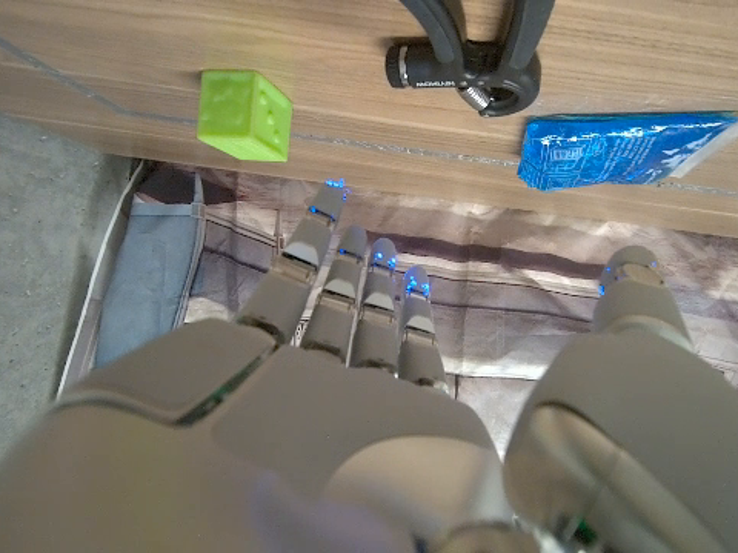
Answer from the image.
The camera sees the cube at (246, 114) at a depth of 30 centimetres.
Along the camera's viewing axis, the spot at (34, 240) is 63 centimetres out.
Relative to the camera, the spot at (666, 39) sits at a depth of 18 centimetres.
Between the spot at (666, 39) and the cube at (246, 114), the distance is 30 centimetres.
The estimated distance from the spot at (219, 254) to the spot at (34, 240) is 26 centimetres.
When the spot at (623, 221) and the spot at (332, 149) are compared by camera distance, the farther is the spot at (623, 221).
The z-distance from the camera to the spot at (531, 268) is 64 centimetres.
